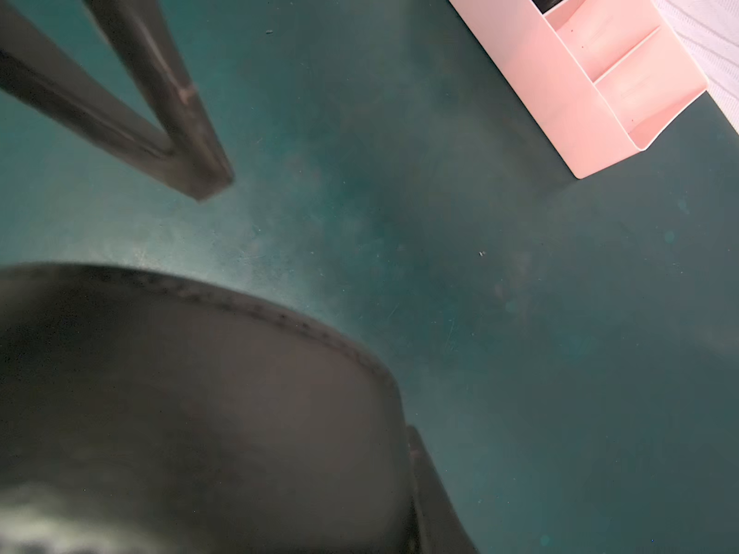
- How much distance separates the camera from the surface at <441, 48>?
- 34.7 centimetres.
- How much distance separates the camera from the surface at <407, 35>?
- 34.0 centimetres.
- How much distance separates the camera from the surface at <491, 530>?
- 30.5 centimetres.
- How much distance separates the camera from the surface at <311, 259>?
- 29.4 centimetres.
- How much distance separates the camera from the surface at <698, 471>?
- 35.7 centimetres.
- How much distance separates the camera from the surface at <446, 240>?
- 32.5 centimetres.
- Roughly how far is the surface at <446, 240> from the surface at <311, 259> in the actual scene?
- About 14.0 centimetres.
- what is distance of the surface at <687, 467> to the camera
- I'd estimate 35.5 centimetres.
